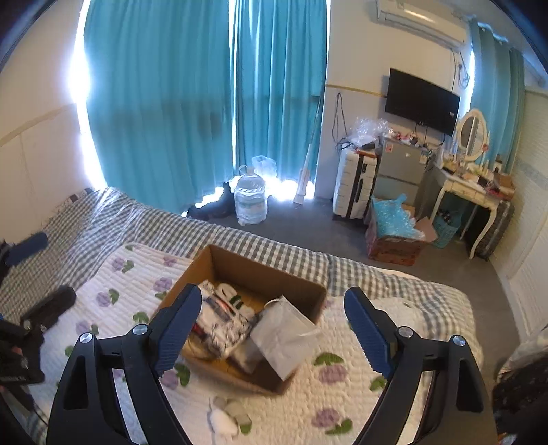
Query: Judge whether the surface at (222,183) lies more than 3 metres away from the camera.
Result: nope
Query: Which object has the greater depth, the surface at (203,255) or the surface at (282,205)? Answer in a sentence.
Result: In terms of distance to the camera, between the surface at (203,255) and the surface at (282,205) the larger belongs to the surface at (282,205).
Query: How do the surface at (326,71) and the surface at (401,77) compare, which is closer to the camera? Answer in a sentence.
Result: Looking at the surface at (326,71) and the surface at (401,77), the camera sits closer to the surface at (401,77).
